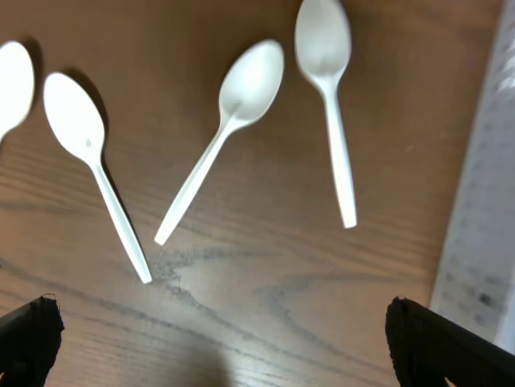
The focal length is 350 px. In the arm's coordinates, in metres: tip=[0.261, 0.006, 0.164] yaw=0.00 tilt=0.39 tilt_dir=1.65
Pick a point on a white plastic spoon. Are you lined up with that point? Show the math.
White plastic spoon: pixel (251, 82)
Where the gripper would land: (224, 222)
Error right in the picture ≈ 0.018 m
Error up in the picture ≈ 0.102 m
Picture right, in the arm's axes = (cos(yaw), sin(yaw)) = (cos(0.00), sin(0.00)) = (1.000, 0.000)
Picture up, in the arm's axes = (-sin(yaw), cos(yaw)) = (0.000, 1.000)
Move = error right × picture right + error up × picture up = 0.018 × (1.000, 0.000) + 0.102 × (0.000, 1.000) = (0.018, 0.102) m
New position = tip + move = (0.261, 0.006) + (0.018, 0.102) = (0.279, 0.108) m
Distance to move = √(0.018² + 0.102²) = 0.104 m
Lined up (within 0.02 m)? 0.104 ≥ 0.02, so no
